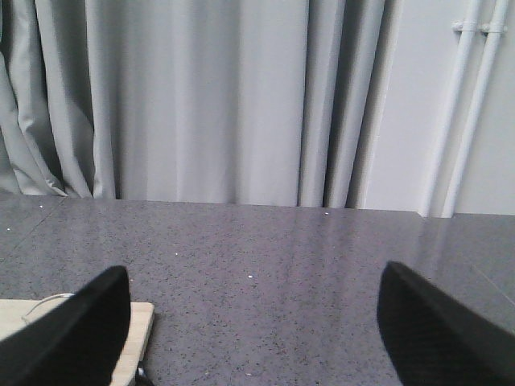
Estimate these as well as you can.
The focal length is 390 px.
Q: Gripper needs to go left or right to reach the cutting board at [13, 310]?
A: From what I can see, left.
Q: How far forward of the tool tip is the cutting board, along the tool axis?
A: Estimated 24.6 centimeters.
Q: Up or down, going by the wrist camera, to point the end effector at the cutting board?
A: Go down to aim at the cutting board.
